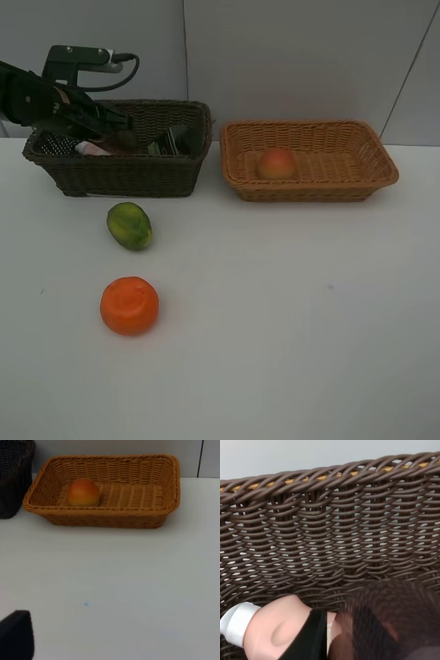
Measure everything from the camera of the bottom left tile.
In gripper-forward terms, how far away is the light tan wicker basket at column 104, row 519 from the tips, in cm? 42.5 cm
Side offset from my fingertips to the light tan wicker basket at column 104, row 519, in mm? 36 mm to the left
